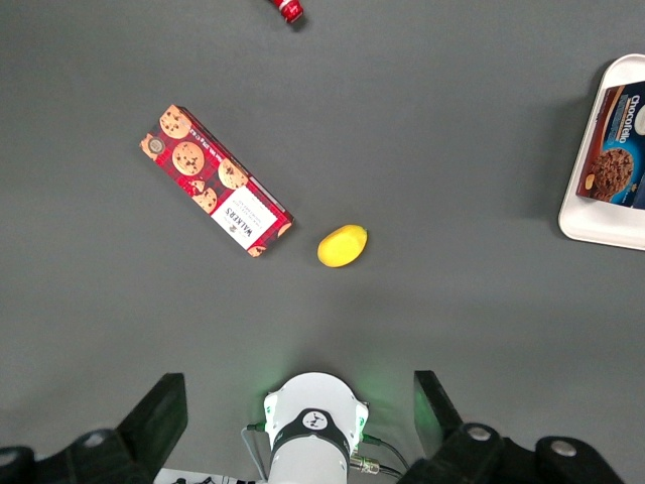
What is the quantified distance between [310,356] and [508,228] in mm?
397

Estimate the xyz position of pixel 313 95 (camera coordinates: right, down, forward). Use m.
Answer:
(-0.017, -0.222, 0.569)

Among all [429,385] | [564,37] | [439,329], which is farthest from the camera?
[439,329]

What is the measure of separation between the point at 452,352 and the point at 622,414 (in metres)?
0.339

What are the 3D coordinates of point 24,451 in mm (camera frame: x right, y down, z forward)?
(-78, 53, 102)

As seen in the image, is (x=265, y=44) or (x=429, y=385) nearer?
(x=429, y=385)

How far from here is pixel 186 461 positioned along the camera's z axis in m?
0.775

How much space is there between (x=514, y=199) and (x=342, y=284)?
0.304 meters

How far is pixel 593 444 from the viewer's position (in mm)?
723

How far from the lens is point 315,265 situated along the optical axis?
65.1 centimetres

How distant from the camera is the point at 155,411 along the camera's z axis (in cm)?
12.4

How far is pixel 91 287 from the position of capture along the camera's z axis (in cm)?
67.5

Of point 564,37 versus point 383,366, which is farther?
point 383,366

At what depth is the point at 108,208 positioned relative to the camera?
0.631 meters

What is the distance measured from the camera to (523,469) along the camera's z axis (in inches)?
3.80

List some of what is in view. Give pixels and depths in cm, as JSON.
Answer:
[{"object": "lemon", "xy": [343, 246], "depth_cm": 59.2}, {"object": "red biscuit carton", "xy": [214, 182], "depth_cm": 57.8}]

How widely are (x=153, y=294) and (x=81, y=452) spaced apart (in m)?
0.622

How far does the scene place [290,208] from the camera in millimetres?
623
